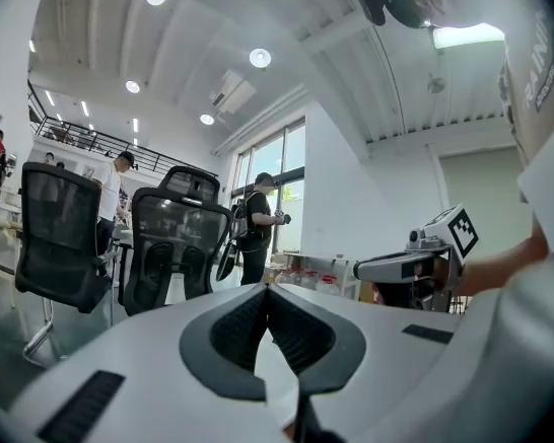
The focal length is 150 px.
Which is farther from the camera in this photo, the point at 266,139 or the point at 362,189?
the point at 266,139

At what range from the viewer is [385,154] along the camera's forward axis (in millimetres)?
2140

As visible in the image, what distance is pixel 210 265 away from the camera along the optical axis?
825mm

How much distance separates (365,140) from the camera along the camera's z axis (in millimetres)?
2193

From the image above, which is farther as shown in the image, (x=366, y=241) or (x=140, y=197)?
(x=366, y=241)

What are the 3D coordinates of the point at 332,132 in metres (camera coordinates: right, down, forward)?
(1.215, -1.885, 2.883)

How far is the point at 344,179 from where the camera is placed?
2.610 m

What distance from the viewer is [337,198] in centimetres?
266.1

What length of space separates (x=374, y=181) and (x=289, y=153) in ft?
8.570

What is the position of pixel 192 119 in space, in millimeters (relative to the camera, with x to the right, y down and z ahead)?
(-3380, -4127, 4826)

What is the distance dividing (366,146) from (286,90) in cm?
311.1

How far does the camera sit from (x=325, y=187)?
9.376ft

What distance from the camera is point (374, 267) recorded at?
18.2 centimetres

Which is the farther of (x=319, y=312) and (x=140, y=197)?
(x=140, y=197)

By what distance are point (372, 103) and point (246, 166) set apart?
15.298 feet

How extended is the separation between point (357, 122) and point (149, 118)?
6.471 meters

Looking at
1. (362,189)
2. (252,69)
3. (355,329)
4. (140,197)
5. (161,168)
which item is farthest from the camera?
(161,168)

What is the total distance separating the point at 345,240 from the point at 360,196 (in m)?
0.782

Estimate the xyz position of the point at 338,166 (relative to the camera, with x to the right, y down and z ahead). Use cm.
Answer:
(118.3, -102.6, 271.7)

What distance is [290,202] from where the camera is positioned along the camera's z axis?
3.895m

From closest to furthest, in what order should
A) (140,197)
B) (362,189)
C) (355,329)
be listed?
(355,329), (140,197), (362,189)

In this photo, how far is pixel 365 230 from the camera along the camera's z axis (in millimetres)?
2262

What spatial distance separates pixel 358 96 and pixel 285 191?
2.853 metres
